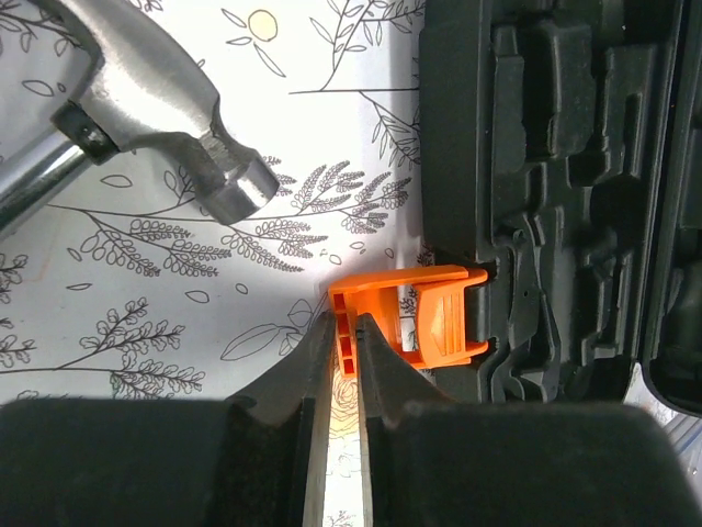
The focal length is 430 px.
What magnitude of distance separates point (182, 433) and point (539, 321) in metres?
0.154

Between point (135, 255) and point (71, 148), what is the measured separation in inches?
1.24

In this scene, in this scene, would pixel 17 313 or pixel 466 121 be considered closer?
pixel 17 313

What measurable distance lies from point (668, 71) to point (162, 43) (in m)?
0.156

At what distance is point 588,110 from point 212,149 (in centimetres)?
12.1

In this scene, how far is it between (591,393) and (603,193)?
0.095 m

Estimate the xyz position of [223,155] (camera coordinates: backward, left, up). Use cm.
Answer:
(-10.0, 3.1, 2.7)

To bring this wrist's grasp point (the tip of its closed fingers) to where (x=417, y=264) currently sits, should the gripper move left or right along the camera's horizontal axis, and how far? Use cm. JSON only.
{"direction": "right", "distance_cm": 2.9}

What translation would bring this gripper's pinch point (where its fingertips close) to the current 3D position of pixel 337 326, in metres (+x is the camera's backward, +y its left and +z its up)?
(0.008, 0.002, 0.000)

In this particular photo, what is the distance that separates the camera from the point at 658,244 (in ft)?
0.556

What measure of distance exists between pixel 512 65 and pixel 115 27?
0.106 m

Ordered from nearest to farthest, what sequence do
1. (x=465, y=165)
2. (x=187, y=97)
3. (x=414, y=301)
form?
1. (x=187, y=97)
2. (x=465, y=165)
3. (x=414, y=301)

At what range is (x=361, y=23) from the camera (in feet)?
0.437

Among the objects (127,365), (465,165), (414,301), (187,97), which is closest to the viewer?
(187,97)

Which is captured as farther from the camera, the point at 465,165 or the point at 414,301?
the point at 414,301

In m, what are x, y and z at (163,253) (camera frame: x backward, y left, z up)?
(-0.113, 0.050, 0.004)

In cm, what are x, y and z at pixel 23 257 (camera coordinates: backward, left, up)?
(-9.5, 7.4, 0.3)

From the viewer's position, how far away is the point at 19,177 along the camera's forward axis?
0.083 metres

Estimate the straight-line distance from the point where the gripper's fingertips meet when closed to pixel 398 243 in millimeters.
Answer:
38

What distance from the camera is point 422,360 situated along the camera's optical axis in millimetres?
150

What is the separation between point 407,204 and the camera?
16.2 centimetres

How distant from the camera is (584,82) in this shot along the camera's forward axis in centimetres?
13.4

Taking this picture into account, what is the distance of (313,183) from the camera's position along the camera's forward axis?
0.136 metres

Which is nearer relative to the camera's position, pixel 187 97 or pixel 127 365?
pixel 187 97

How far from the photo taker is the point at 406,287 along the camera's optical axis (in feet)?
0.531

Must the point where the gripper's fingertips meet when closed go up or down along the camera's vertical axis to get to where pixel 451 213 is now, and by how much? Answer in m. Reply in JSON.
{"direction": "up", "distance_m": 0.038}

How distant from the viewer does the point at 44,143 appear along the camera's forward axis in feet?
0.274
